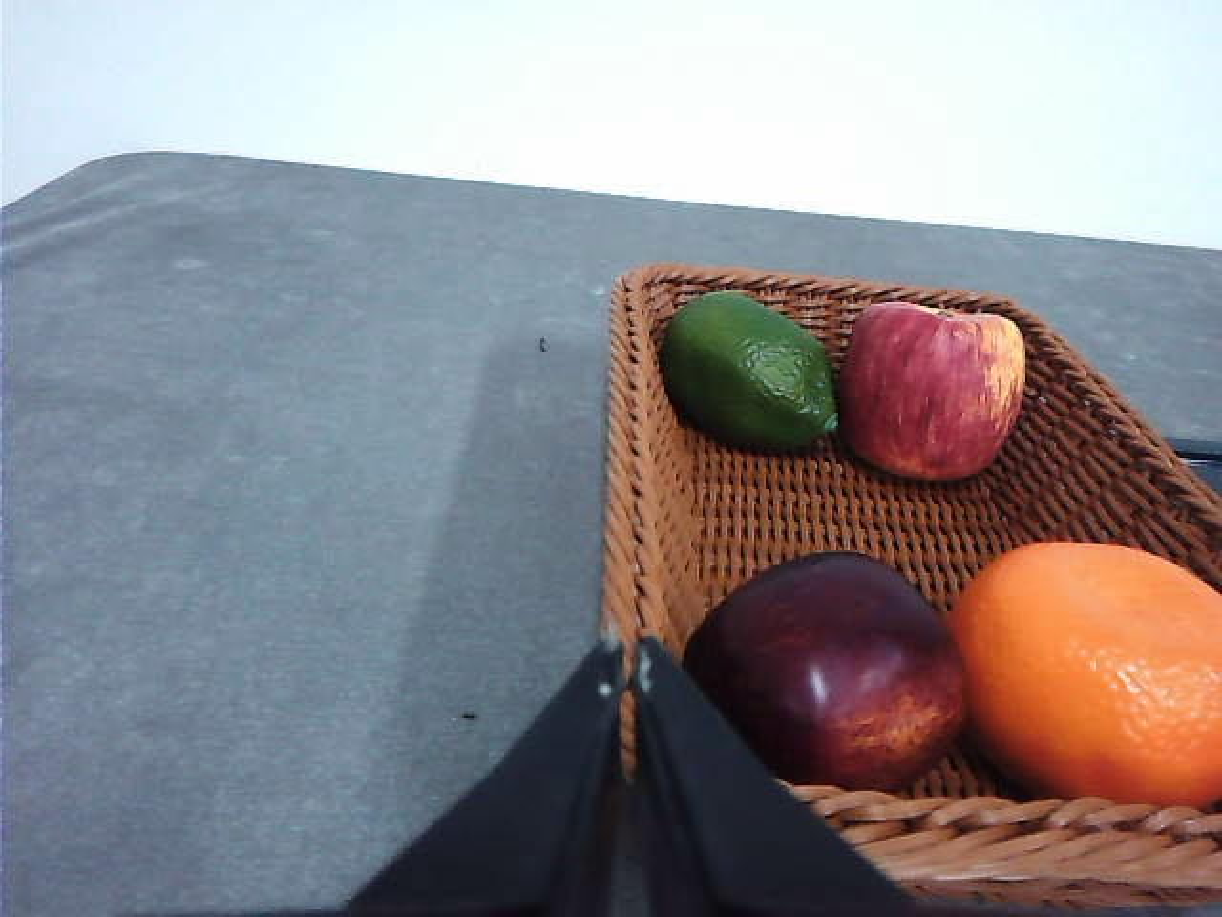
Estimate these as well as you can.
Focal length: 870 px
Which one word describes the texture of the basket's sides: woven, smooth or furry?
Woven
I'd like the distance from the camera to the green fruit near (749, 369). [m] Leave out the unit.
0.348
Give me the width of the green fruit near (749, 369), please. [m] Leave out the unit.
0.080
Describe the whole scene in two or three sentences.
A brown wicker basket sits on a grey surface and holds four fruit-like items: a green one, a red and yellow one, a dark purple one and an orange one. The dark tips of a gripper reach in from the bottom of the view. The background beyond the surface is bright and nearly white.
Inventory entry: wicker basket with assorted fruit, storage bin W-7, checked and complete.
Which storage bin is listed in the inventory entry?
Storage bin W-7
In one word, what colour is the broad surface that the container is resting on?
Grey
